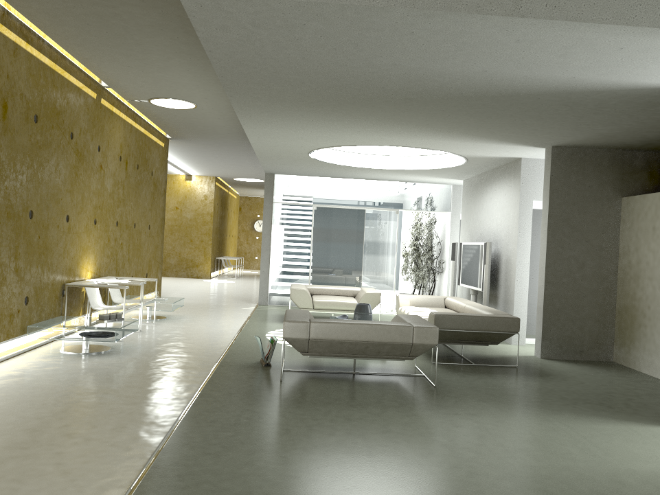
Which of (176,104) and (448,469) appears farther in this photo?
(176,104)

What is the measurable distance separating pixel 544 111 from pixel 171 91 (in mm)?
5051

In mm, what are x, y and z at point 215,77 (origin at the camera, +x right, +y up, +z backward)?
(-1420, 2110, -7561)

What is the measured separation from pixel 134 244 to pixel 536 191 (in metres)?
6.57

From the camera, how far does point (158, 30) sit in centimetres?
596

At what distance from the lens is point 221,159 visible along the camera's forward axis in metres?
15.4

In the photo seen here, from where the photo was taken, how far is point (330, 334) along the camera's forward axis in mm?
5704

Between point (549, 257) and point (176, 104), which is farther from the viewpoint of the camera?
point (176, 104)

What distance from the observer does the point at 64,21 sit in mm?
5856

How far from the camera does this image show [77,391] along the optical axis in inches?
196

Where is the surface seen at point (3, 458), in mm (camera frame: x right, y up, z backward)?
(-1843, -1189, -3461)

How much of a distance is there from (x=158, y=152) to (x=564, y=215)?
25.0 feet

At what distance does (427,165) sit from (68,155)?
5.75m

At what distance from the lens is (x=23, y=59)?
19.8 ft

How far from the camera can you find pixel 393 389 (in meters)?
5.60

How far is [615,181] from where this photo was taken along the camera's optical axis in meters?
7.72

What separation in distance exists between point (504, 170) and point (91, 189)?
6050 millimetres

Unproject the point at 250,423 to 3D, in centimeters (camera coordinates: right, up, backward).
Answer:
(-57, -125, -435)

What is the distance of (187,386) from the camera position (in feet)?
17.5

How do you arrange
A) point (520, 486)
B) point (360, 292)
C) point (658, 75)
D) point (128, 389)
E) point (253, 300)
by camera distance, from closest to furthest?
point (520, 486) < point (658, 75) < point (128, 389) < point (360, 292) < point (253, 300)

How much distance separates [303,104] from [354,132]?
1513mm

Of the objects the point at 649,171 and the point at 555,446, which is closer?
the point at 555,446

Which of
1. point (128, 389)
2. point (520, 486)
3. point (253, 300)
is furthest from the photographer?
point (253, 300)
